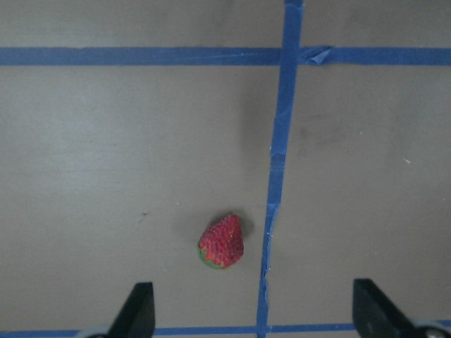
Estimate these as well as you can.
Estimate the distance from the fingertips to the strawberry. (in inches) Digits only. 2.3
